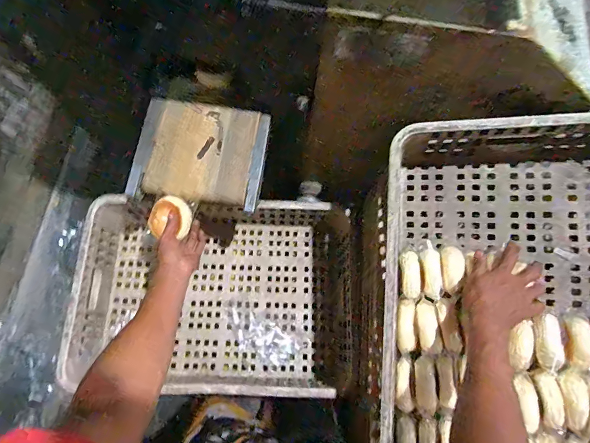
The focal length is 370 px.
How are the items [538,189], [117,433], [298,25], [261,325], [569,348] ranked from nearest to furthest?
[117,433] < [569,348] < [538,189] < [298,25] < [261,325]

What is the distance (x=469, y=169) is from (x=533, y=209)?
0.138 metres

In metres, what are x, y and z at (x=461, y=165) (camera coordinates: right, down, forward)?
(0.326, -0.110, 0.724)

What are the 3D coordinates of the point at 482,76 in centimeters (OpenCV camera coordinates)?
(38.1, -29.4, 75.3)

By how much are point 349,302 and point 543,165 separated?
498mm

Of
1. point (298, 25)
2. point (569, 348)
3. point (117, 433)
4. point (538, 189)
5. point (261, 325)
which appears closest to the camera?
point (117, 433)

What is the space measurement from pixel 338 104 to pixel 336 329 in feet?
1.826

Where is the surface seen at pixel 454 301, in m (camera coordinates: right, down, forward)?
(0.269, 0.135, 0.626)

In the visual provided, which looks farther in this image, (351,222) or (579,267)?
(351,222)

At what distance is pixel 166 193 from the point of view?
723mm

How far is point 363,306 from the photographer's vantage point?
2.923 feet

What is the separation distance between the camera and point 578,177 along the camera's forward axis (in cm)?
68.0

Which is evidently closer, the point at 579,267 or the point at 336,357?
the point at 579,267

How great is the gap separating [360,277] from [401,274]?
0.847 ft

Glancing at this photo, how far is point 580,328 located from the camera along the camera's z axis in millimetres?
609

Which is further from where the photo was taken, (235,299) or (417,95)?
(235,299)

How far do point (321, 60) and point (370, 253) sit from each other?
481 mm

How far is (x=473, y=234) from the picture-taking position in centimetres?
71.5

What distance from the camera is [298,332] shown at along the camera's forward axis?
922 millimetres

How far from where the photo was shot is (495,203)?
2.333 ft

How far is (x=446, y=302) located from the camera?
634 mm

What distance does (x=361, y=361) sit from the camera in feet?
2.786

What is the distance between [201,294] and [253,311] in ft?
0.469
